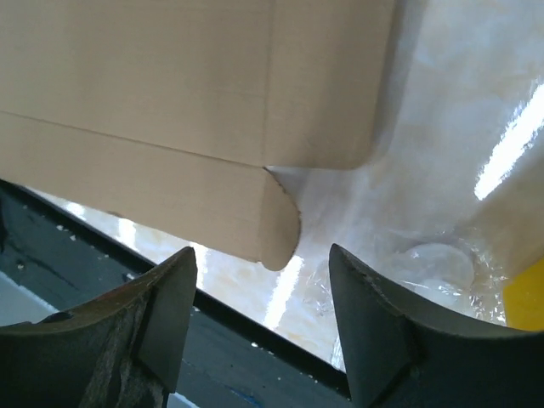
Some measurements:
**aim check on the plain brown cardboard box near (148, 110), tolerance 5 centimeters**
No

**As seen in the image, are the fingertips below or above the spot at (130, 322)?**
Above

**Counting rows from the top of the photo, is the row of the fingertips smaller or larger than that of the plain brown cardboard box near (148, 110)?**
Larger

